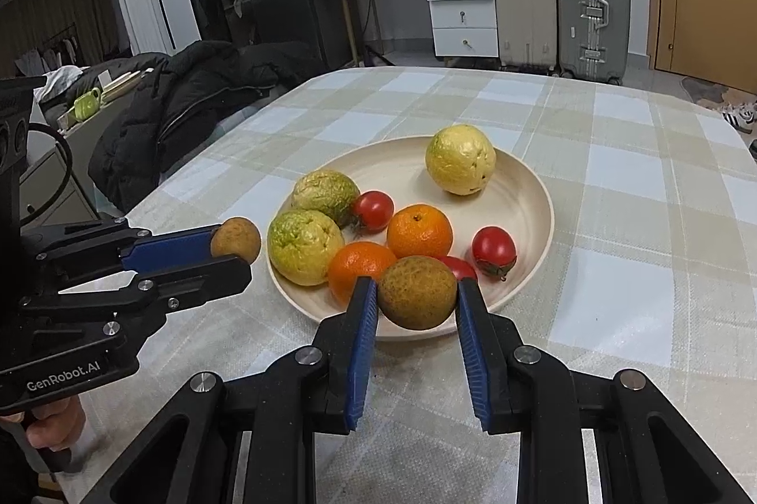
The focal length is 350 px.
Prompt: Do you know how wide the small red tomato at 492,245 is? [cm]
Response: Just about 3.0 cm.

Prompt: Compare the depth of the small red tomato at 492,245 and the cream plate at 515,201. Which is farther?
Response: The cream plate is further away.

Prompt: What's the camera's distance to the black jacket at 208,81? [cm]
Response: Looks like 73.1 cm.

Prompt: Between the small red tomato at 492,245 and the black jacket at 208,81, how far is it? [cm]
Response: Just about 83.2 cm.

